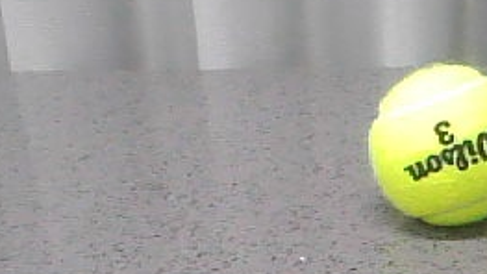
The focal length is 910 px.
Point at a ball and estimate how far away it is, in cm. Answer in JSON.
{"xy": [452, 143], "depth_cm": 37.4}
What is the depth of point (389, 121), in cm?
38.8
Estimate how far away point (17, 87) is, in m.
0.701
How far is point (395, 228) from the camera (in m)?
0.409
